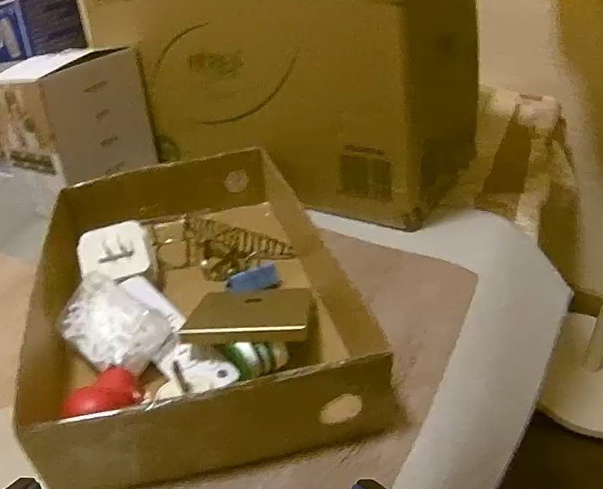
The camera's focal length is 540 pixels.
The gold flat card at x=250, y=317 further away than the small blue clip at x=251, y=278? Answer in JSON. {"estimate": false}
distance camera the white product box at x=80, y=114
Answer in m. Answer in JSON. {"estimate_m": 0.551}
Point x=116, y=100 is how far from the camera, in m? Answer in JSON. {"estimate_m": 0.587}
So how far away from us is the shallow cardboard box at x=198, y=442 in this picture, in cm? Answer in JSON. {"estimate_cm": 28.5}
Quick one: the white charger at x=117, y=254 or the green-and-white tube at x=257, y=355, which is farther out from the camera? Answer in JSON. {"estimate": "white charger"}
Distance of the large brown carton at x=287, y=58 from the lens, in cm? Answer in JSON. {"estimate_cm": 50.5}
